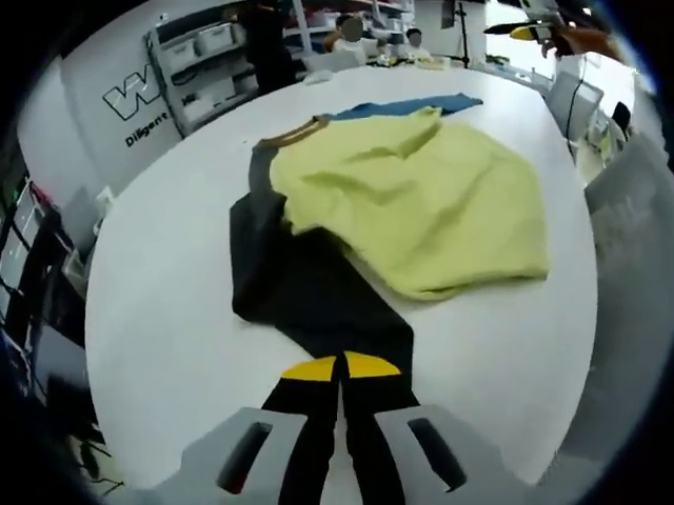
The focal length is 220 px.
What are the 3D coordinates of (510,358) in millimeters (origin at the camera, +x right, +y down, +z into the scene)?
(109, 68, 101)

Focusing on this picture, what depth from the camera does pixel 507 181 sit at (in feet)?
0.651

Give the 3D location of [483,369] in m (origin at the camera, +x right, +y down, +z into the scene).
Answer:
(0.087, 0.072, 0.103)

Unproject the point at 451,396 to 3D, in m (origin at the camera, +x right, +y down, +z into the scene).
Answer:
(0.064, 0.084, 0.099)

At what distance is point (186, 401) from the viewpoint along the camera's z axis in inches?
4.45

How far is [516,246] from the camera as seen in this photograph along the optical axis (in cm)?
14.6

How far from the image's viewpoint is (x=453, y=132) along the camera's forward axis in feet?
0.931

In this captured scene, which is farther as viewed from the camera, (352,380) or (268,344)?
(268,344)

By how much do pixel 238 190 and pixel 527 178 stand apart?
0.379m

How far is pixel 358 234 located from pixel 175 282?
0.644 ft

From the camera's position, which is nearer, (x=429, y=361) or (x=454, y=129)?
(x=429, y=361)

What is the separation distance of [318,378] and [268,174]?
0.246m

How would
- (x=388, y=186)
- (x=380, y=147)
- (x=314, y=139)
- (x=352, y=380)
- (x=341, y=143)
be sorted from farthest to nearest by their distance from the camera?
(x=314, y=139), (x=341, y=143), (x=380, y=147), (x=388, y=186), (x=352, y=380)

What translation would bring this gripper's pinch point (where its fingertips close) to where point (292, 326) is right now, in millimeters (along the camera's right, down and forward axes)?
(-30, -2, 14)

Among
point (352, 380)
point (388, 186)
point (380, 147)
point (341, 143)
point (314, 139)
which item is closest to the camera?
point (352, 380)

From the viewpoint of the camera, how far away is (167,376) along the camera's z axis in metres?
0.126

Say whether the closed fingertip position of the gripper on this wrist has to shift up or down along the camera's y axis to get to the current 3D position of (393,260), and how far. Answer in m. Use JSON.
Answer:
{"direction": "up", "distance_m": 0.045}

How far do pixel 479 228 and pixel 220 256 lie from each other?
0.240 m

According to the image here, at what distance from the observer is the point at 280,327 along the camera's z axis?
14.2 centimetres

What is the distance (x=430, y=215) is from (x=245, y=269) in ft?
0.505

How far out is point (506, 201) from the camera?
0.179m

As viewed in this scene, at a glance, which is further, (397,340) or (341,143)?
(341,143)

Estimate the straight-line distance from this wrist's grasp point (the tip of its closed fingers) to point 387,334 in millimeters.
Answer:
29

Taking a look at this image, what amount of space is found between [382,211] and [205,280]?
0.175 metres

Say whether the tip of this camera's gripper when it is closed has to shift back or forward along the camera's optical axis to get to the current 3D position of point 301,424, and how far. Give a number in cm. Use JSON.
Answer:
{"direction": "back", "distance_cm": 7.2}

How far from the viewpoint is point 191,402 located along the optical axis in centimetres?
11.3

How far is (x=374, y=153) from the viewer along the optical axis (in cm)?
23.3
